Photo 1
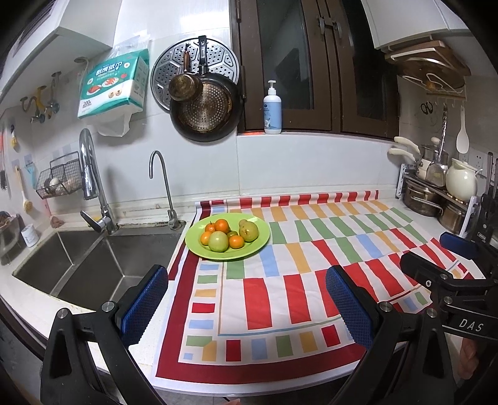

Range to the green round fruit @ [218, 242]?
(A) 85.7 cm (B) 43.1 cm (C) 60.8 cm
B
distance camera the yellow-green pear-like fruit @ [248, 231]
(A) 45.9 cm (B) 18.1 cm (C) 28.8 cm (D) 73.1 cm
A
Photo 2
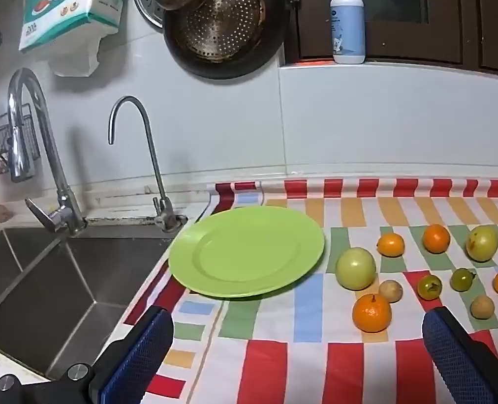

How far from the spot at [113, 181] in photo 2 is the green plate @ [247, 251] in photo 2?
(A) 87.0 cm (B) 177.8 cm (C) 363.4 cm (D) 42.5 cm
D
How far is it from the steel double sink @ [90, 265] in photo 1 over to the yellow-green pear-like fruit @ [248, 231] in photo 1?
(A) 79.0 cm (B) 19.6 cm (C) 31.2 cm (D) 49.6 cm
D
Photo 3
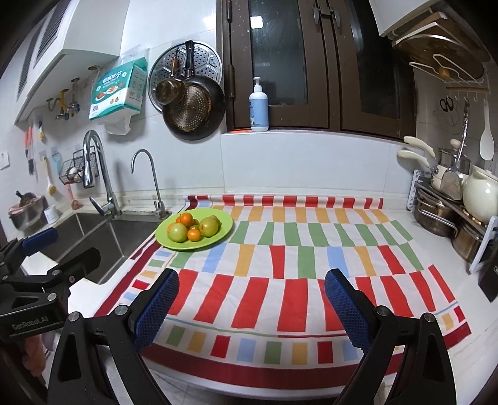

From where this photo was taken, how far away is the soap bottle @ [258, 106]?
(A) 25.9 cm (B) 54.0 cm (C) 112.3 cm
B
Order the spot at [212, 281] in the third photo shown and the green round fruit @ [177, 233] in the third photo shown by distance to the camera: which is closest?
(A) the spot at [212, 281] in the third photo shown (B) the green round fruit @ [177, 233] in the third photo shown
A
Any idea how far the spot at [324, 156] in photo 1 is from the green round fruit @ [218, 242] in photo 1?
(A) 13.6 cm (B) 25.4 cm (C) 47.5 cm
C
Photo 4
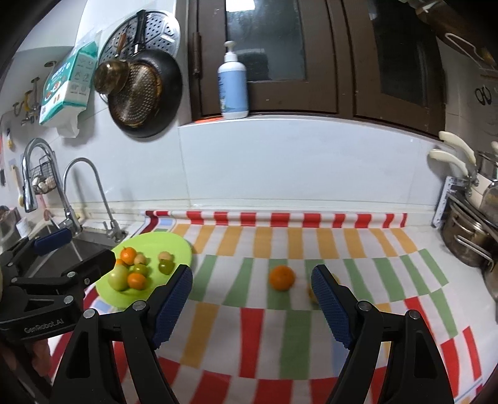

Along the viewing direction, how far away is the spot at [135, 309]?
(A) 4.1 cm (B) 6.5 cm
B
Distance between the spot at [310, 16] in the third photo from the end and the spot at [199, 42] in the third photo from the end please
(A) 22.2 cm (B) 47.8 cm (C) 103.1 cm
A
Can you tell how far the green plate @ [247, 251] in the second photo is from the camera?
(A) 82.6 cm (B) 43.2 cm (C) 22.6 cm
B
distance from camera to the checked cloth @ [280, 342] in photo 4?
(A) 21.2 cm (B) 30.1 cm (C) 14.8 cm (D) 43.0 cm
A
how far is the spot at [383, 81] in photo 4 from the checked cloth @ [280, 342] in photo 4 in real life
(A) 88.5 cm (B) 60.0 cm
B
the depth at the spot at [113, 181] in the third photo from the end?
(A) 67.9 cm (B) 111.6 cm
A
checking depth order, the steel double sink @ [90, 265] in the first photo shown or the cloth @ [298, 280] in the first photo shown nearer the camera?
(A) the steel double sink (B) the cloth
B
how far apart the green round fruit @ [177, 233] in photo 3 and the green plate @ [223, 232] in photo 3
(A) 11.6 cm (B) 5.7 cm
A
